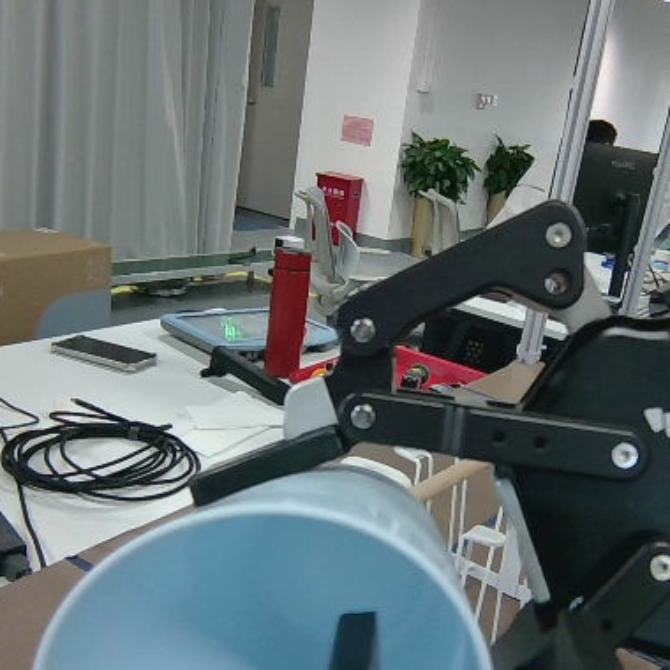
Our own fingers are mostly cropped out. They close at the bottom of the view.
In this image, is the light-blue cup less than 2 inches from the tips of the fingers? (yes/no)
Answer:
no
